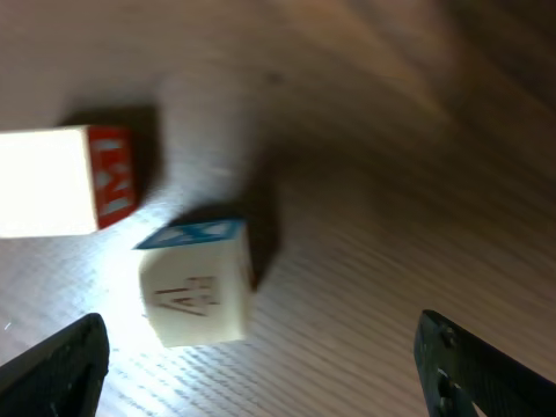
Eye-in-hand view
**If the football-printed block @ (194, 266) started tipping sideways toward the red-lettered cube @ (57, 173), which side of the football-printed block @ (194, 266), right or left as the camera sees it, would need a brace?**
left

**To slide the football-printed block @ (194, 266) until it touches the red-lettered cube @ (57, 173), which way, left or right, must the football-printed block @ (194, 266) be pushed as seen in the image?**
left

